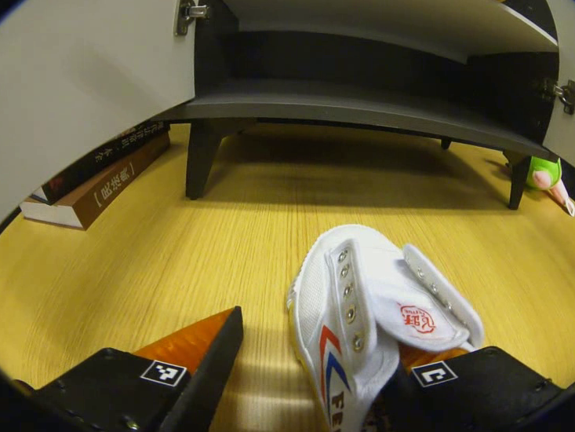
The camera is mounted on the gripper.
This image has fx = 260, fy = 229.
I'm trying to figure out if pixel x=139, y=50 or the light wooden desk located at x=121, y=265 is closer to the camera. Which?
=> pixel x=139, y=50
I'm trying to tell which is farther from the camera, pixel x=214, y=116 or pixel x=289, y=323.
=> pixel x=214, y=116
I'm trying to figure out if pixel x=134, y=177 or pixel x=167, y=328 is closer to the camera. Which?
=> pixel x=167, y=328
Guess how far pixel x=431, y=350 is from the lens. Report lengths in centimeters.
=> 8.3
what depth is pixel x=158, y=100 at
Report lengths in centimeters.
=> 14.9
